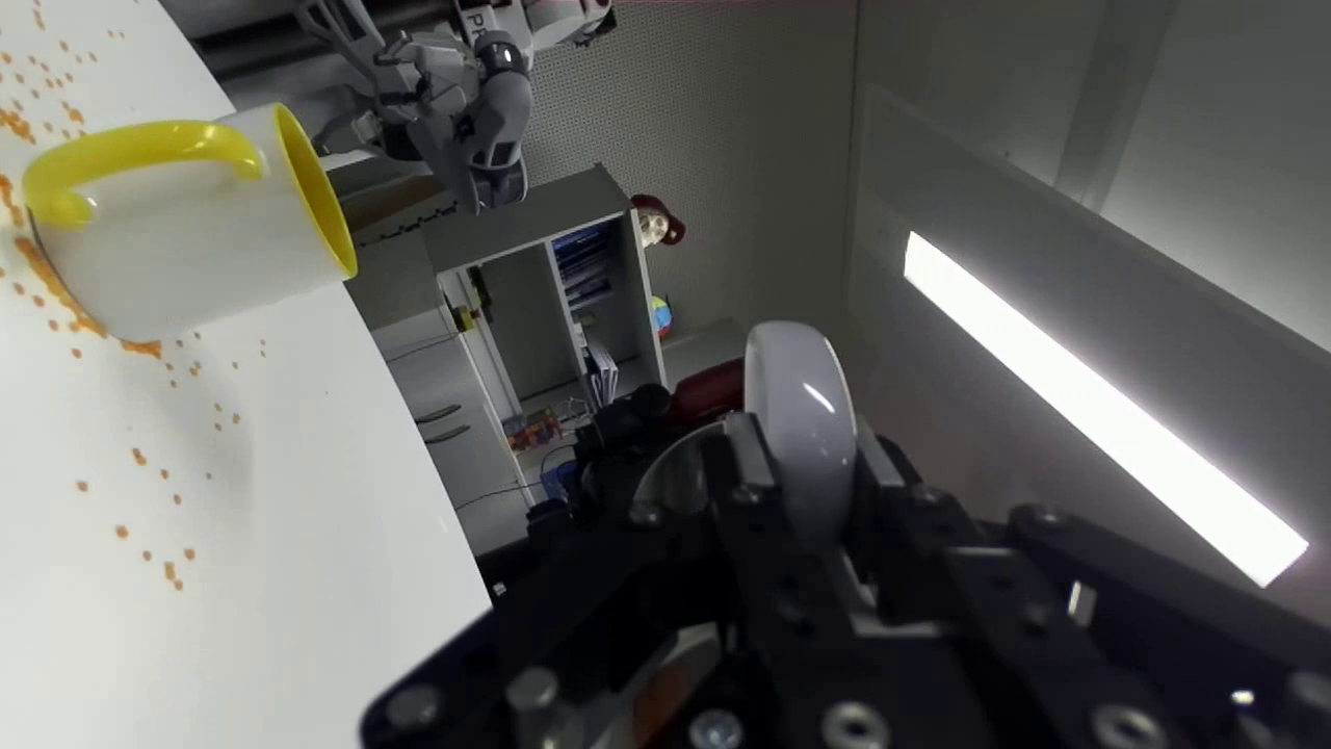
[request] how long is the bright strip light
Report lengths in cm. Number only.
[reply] 142
